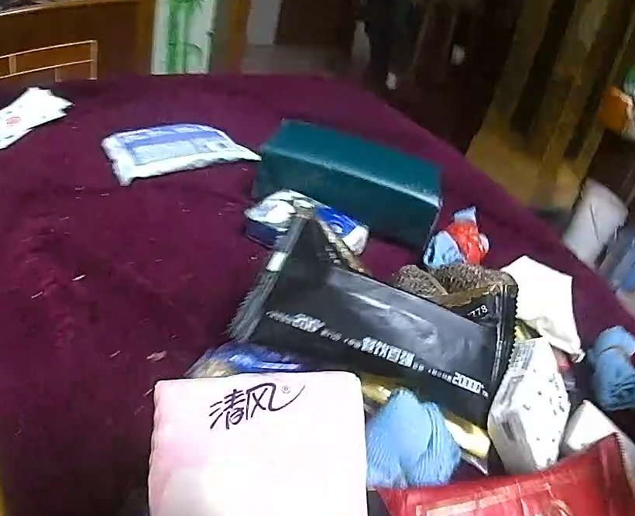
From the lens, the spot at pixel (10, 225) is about 0.299 m away.
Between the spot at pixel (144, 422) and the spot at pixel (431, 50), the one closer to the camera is the spot at pixel (144, 422).
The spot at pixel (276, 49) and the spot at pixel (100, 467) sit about 4.772 m from each other.
